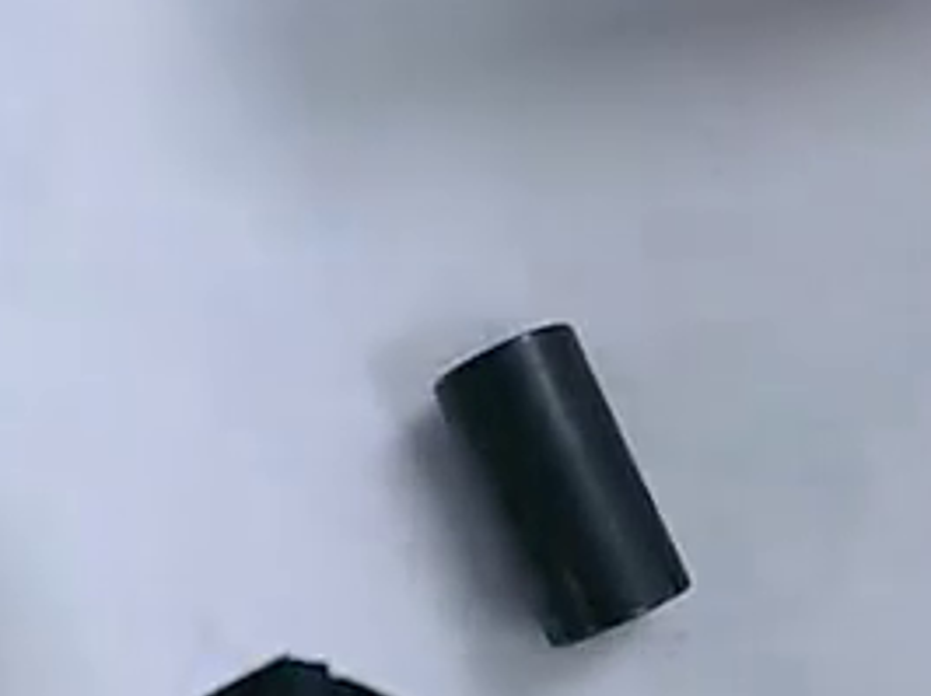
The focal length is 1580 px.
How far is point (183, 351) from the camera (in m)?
0.197
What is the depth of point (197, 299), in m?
0.198
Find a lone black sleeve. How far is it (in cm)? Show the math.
Location: (565, 487)
Opposite edges: (495, 344), (625, 623)
Size in pixels = √((625 - 495)² + (623 - 344)²) = 308 px
Physical size ≈ 3.5 cm
Depth = focal length × physical size / size in pixels = 1580 × 3.5 / 308 = 18.0 cm
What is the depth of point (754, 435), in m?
0.196
